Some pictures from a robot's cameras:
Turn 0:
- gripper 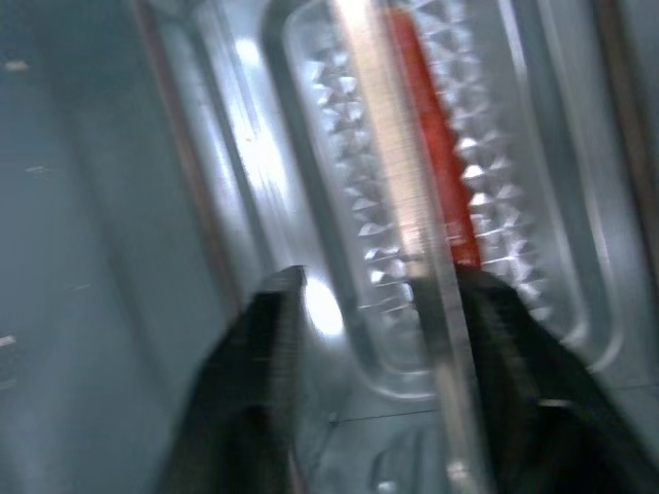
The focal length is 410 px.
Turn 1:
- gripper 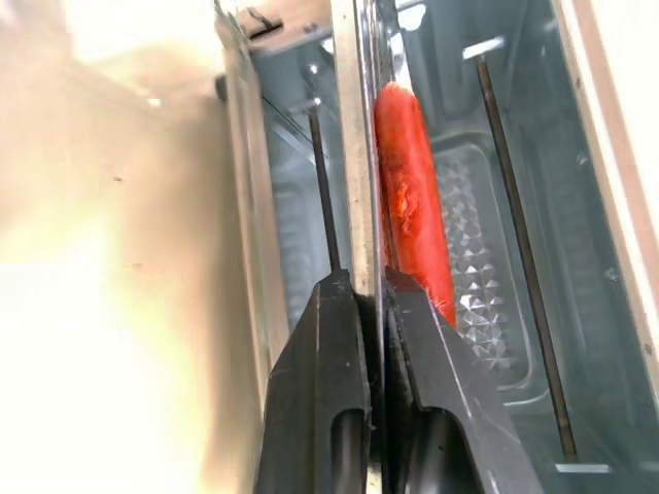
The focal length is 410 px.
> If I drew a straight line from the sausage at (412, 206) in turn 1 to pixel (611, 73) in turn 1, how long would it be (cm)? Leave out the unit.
10.1
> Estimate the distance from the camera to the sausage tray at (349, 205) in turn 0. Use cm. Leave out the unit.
20.8
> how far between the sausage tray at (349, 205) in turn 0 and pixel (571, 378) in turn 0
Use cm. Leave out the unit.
15.5
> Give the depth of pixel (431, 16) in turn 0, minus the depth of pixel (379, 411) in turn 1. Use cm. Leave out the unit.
9.8
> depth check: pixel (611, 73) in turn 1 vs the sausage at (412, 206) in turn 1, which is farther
pixel (611, 73) in turn 1
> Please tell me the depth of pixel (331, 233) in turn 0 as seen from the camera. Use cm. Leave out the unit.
21.1
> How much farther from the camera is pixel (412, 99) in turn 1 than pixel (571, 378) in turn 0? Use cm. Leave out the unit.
5.0
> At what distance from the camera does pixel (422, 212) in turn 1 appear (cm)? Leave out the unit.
10.4
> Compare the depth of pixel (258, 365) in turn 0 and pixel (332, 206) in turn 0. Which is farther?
pixel (332, 206) in turn 0
